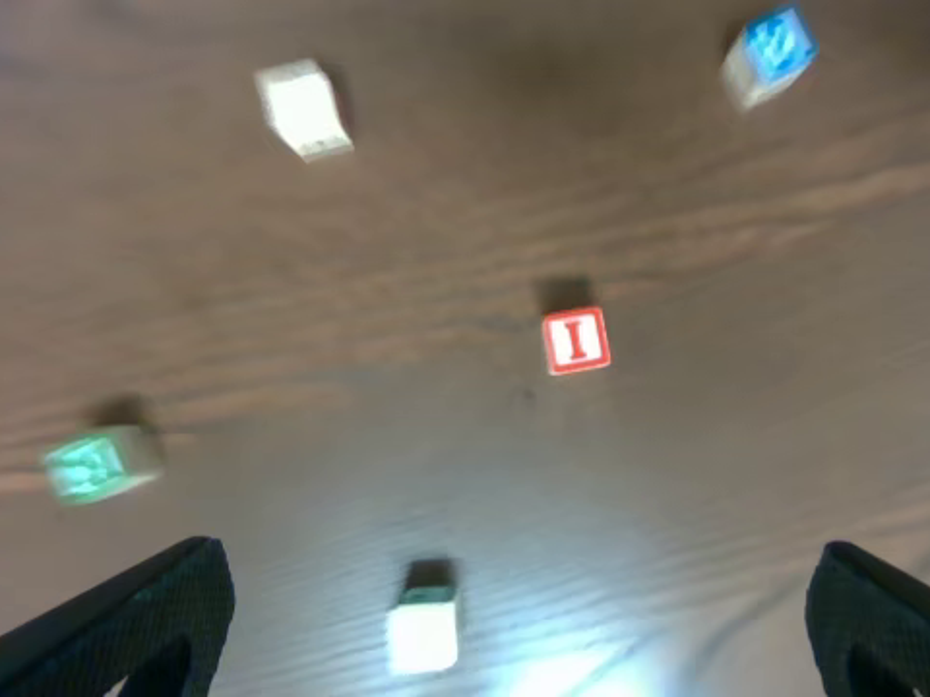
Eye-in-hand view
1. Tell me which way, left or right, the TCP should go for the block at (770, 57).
Right.
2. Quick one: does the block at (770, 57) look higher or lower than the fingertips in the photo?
Higher.
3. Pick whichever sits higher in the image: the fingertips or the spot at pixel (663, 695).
The fingertips.
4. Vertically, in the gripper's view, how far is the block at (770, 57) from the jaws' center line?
6.6 cm up.
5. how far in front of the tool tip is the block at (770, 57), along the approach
Approximately 28.7 cm.
